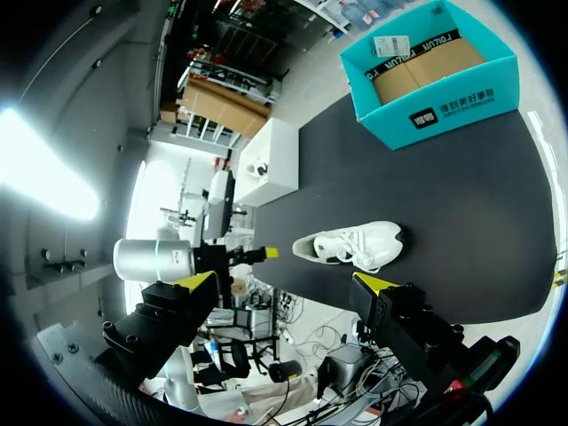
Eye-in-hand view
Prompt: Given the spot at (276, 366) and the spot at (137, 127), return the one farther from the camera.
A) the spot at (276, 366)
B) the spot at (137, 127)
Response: B) the spot at (137, 127)

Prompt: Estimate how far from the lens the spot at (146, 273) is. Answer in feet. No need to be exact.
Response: 1 ft.

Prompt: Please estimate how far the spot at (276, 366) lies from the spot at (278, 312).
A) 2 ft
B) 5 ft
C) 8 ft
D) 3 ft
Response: A) 2 ft

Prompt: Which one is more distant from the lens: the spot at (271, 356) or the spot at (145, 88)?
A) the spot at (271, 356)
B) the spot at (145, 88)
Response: B) the spot at (145, 88)

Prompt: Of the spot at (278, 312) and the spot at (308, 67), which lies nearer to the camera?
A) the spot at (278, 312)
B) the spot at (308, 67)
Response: A) the spot at (278, 312)

